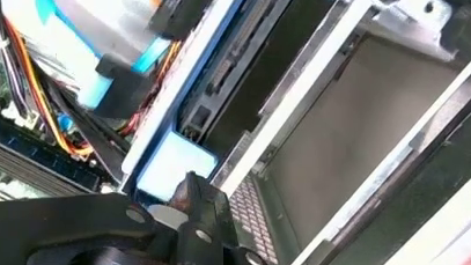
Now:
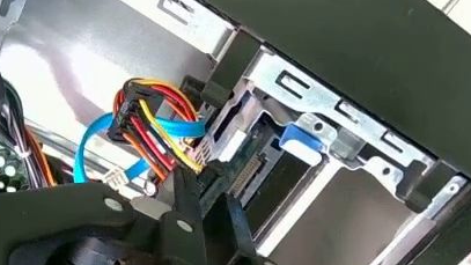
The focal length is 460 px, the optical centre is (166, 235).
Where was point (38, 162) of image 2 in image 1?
[19, 57]
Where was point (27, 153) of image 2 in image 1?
[4, 43]
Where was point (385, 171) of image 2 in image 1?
[428, 8]
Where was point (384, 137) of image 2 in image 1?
out of view
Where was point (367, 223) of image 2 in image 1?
[397, 116]
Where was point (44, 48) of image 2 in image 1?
out of view
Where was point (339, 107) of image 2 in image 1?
out of view
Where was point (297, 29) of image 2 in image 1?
out of view
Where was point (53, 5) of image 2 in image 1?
out of view
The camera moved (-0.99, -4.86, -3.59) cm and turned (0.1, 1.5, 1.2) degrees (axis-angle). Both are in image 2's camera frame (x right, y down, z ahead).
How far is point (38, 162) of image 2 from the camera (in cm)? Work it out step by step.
Same point in image 1: (19, 57)
Lens distortion: small
With the camera's turn undone = (19, 57) rotated by (-0.1, -1.5, -1.2) degrees = (2, 60)
Disparity in y = 60 − 162 = -102 px
Pixels from centre = 60 − 235 = -175 px
Depth = (focal length × move down − pixels from centre × move ahead) ÷ disparity = (460 × (-4.86) − (-175) × (-3.59)) ÷ (-102) = (-2235.6 − 628.25) ÷ (-102) = -2863.85 ÷ (-102) = 28.1 cm
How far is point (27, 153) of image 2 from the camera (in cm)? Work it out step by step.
Same point in image 1: (4, 43)
Lens distortion: small
With the camera's turn undone = (4, 43) rotated by (-0.1, -1.5, -1.2) degrees = (-14, 46)
Disparity in y = 46 − 153 = -107 px
Pixels from centre = 46 − 235 = -189 px
Depth = (focal length × move down − pixels from centre × move ahead) ÷ disparity = (460 × (-4.86) − (-189) × (-3.59)) ÷ (-107) = (-2235.6 − 678.51) ÷ (-107) = -2914.11 ÷ (-107) = 27.2 cm
